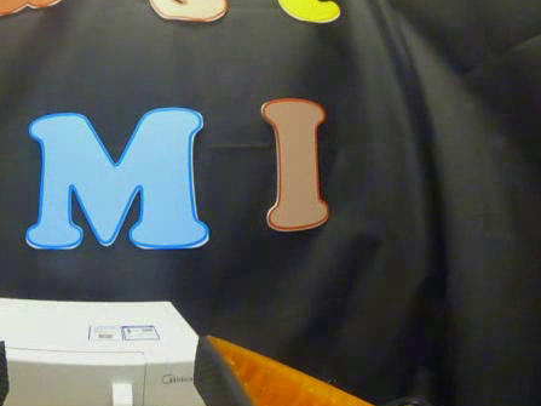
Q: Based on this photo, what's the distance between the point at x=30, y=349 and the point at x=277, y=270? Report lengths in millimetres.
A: About 525 millimetres
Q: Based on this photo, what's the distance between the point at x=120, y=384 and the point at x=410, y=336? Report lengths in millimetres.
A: About 671 millimetres
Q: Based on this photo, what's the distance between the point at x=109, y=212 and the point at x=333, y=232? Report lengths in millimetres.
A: About 455 millimetres
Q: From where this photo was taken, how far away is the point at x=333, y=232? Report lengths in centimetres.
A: About 82.8 centimetres
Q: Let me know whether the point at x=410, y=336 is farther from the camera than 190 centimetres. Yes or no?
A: No
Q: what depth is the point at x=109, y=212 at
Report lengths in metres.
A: About 0.697 metres
